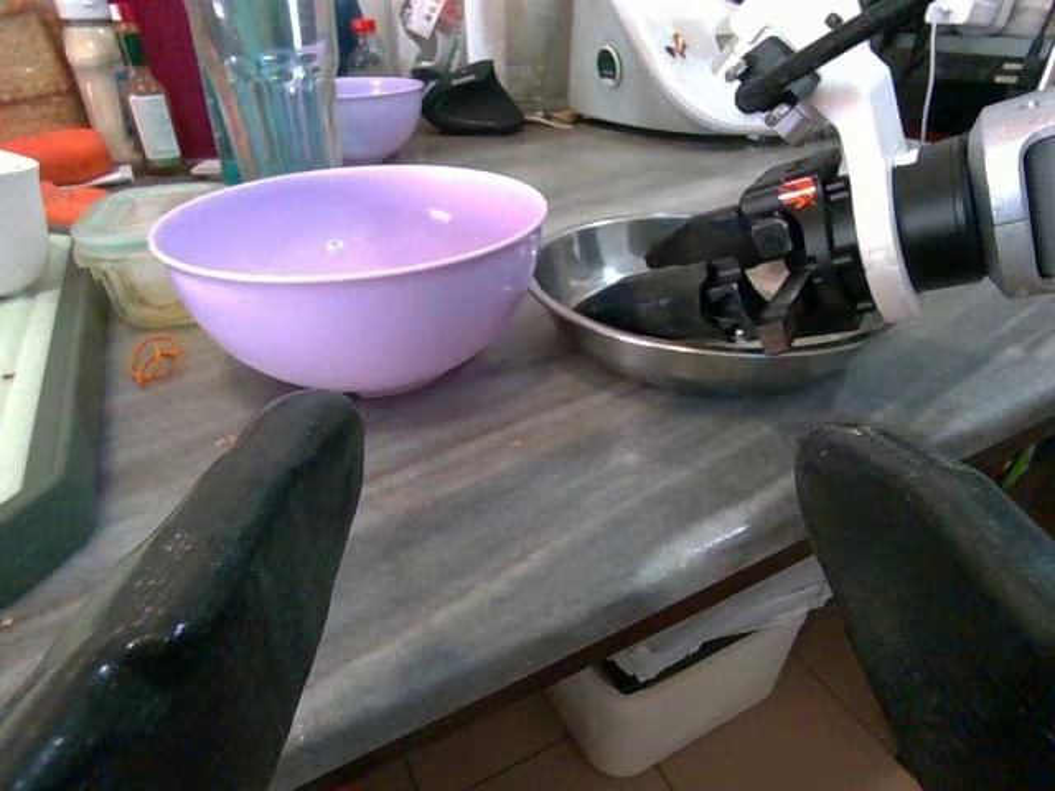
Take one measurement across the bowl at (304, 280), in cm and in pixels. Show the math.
Real span ≈ 11.5 cm
Opposite edges: (172, 280), (529, 280)
Span in the image = 529 − 172 = 357 px
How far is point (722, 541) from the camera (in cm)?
19.5
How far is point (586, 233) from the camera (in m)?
0.327
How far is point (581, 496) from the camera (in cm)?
20.9
